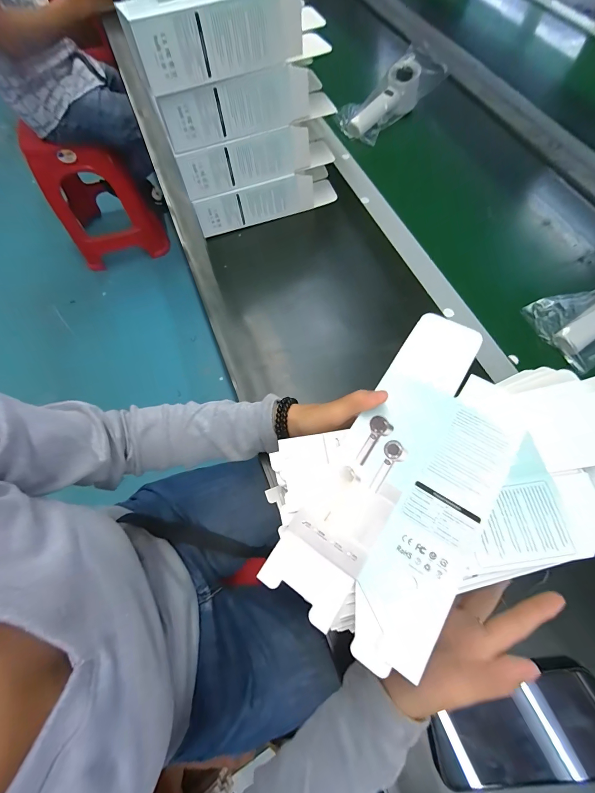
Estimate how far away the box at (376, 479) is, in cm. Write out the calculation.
Opposite edges: (451, 322), (320, 631)
True span ~ 26.0 cm
Span in pixels = sqrt((451 - 320)**2 + (631 - 322)**2) = 336 px
Focal length ~ 320 px
Distance = focal length * true span / span in pixels = 320 * 26.0 / 336 = 24.8 cm
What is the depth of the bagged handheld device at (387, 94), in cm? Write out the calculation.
Opposite edges: (345, 135), (431, 57)
True span ~ 21.9 cm
Span in pixels = sqrt((431 - 345)**2 + (135 - 57)**2) = 116 px
Distance = focal length * true span / span in pixels = 320 * 21.9 / 116 = 60.4 cm
